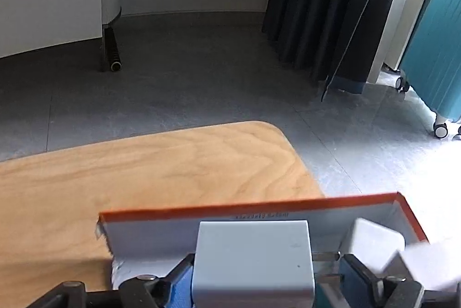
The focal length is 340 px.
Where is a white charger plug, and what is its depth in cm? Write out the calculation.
Position in the image: (253, 267)
Opposite edges: (193, 270), (313, 268)
Size in the image = √((313 - 193)² + (270 - 268)²) = 120 px
Real size ≈ 4.7 cm
Distance = focal length · real size / size in the image = 340 · 4.7 / 120 = 13.3 cm
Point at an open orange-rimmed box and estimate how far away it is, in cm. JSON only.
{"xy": [255, 207], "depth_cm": 23.2}
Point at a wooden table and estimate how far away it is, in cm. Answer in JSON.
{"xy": [45, 200], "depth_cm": 24.8}
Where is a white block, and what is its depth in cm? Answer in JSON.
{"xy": [374, 237], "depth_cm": 21.1}
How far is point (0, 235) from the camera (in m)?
0.214
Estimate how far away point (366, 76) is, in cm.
117.5
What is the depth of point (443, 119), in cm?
116.9
